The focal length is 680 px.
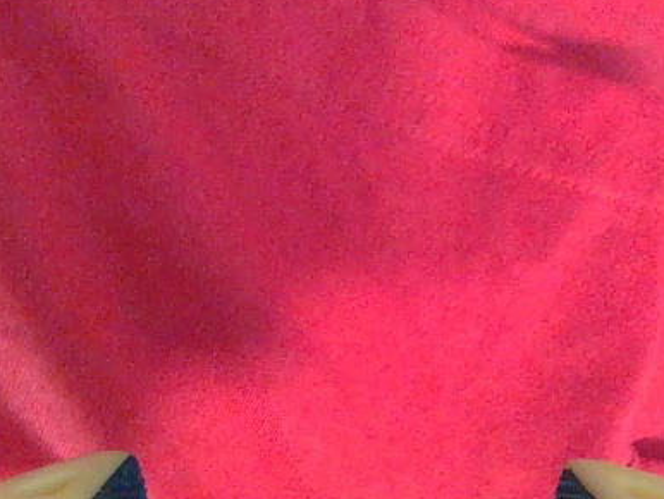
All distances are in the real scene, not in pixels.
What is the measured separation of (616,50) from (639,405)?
90 mm

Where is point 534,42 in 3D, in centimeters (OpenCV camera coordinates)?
(4.4, -4.5, 14.6)

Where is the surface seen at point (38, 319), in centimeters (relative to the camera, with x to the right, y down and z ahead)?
(-4.7, 1.1, 10.9)

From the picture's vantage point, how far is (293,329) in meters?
0.126

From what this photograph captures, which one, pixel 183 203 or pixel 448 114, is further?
pixel 448 114

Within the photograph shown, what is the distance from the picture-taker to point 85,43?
0.347 ft

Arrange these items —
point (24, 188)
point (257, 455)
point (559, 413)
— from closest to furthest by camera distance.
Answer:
point (24, 188) < point (257, 455) < point (559, 413)

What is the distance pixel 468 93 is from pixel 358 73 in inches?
1.04

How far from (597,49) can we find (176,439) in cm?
12.4

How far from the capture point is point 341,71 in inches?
4.97

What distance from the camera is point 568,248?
0.156 m

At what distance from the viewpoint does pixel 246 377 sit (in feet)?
0.405

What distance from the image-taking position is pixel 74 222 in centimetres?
10.8

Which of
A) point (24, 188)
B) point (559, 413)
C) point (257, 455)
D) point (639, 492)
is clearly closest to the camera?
point (639, 492)

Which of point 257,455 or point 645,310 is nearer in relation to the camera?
point 257,455

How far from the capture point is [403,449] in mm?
142

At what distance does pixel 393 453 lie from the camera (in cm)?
14.1

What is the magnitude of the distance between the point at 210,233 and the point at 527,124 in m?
0.074

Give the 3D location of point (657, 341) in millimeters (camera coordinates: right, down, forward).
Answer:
(85, 24, 175)

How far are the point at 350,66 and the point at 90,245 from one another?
0.057 meters

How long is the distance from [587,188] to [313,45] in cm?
7.4

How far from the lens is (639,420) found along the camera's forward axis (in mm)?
175

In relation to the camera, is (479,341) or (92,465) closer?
(92,465)
